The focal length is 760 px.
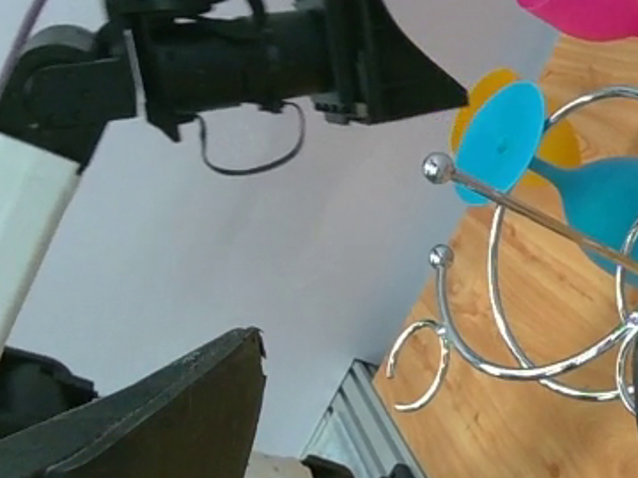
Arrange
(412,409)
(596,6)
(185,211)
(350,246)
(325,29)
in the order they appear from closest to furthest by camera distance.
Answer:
(325,29)
(596,6)
(412,409)
(185,211)
(350,246)

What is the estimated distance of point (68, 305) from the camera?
0.90 metres

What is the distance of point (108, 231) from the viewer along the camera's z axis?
88.0cm

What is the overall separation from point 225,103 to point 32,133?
0.11m

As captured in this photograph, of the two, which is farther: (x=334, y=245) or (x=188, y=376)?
(x=334, y=245)

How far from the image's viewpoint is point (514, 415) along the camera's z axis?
68.2 centimetres

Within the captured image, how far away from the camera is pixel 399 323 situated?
1001mm

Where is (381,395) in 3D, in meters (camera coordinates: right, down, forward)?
(0.077, 0.188, 0.916)

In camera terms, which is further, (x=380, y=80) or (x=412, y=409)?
(x=412, y=409)

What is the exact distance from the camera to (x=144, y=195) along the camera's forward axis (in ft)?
2.87

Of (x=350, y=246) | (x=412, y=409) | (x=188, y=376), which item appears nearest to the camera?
(x=188, y=376)

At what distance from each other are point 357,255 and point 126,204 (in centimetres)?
26.9

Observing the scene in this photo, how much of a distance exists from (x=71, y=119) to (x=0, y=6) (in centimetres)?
37.4

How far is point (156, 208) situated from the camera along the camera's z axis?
0.88 m

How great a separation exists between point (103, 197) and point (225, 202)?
0.12 metres

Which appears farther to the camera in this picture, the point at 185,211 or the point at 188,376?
the point at 185,211

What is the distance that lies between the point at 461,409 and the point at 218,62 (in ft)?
1.46

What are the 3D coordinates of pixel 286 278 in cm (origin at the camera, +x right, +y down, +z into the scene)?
(-3.5, 4.8, 94.5)

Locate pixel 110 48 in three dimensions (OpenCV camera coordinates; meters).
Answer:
(-0.117, -0.110, 0.473)

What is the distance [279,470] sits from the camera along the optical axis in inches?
26.07

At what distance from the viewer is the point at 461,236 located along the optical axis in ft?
2.91

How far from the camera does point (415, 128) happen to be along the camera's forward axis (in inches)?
35.92

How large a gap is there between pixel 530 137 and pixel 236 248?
572 mm
